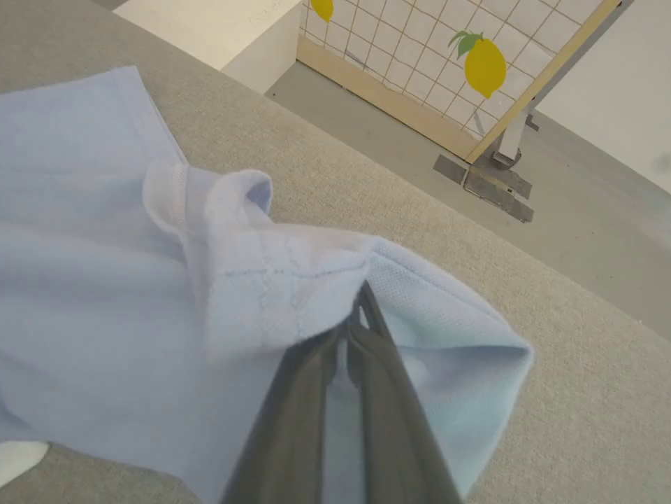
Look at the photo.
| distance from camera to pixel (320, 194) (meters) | 0.253 |
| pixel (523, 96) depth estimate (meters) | 0.621 |
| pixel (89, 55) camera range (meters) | 0.252 |
